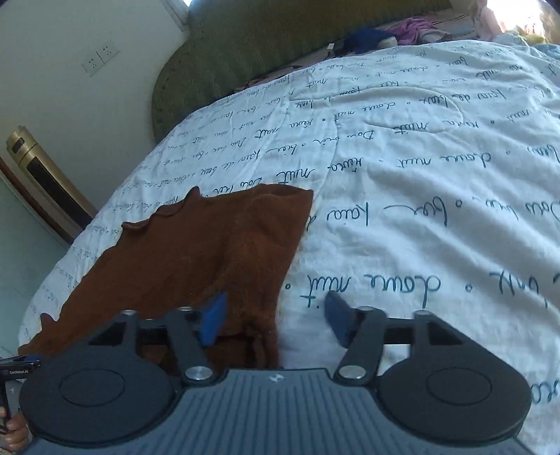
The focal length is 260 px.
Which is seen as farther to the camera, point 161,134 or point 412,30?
point 161,134

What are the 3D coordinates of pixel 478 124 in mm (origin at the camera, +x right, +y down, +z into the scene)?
(207, -113, 191)

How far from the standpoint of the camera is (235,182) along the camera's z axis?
0.33 m

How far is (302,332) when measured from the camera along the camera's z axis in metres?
0.15

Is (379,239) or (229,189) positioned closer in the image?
(379,239)

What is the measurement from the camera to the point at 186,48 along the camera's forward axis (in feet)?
2.81

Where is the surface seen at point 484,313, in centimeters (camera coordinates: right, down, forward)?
(11.2, 4.2, 10.3)

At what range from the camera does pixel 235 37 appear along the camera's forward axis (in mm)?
888

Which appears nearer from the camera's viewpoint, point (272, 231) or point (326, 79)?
point (272, 231)

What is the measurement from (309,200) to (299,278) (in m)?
0.08

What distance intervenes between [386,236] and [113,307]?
0.30m

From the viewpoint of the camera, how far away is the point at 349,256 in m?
0.18

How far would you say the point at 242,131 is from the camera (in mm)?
455

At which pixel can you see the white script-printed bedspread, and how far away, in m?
(437, 209), 0.162 m

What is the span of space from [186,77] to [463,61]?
1.03m

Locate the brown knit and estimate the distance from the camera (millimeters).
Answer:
(196, 263), 243 millimeters

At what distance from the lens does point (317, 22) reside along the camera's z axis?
94.1 centimetres

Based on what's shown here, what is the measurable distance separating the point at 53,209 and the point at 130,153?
1.828ft

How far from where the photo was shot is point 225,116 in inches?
21.35
